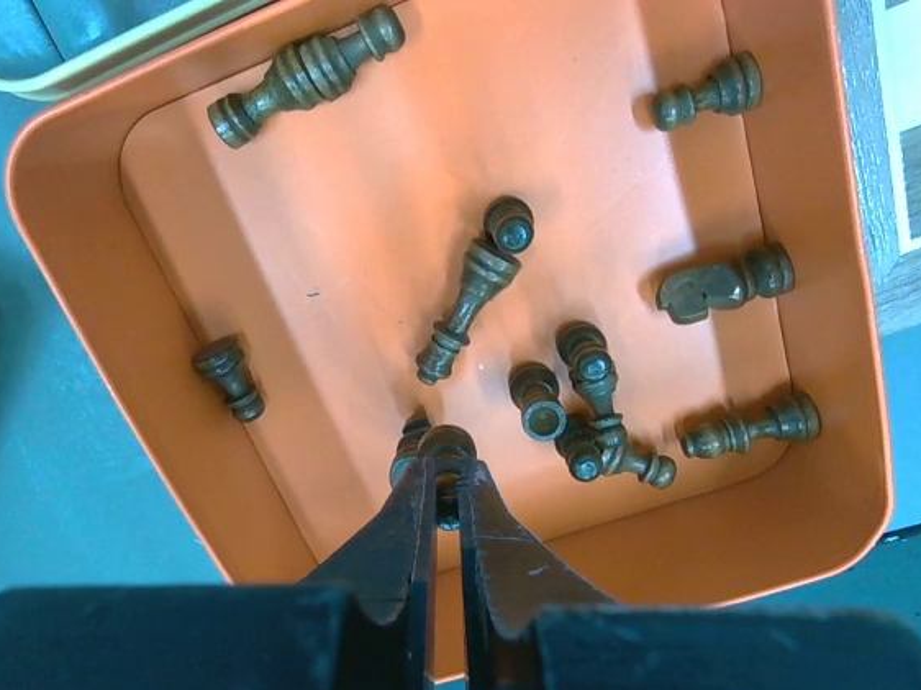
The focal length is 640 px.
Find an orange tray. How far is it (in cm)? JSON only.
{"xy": [312, 241], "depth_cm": 20.2}
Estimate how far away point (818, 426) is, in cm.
20.5
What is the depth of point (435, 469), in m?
0.14
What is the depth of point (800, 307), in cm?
19.1
